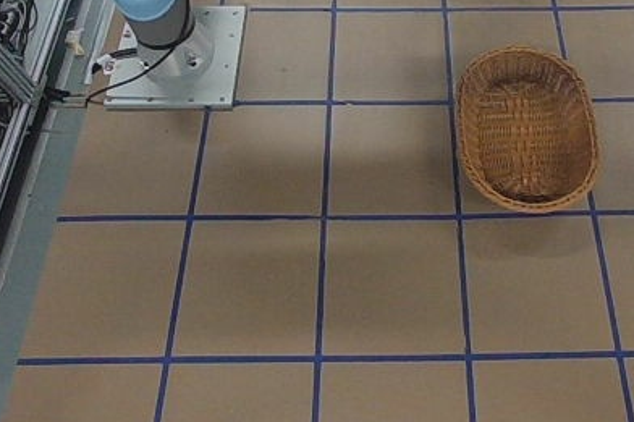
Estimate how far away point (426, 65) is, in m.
1.224
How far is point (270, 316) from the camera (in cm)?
97.9
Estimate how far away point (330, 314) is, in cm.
98.1
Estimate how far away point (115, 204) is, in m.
1.079
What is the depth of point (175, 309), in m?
0.984
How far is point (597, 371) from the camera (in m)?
0.933
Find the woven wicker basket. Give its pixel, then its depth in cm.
(529, 117), 114.2 cm
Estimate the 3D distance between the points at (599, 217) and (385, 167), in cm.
39.3
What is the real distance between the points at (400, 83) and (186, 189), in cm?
45.9
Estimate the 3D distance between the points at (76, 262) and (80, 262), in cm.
0.6
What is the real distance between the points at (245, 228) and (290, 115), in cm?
24.1
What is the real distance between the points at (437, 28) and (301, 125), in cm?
36.4
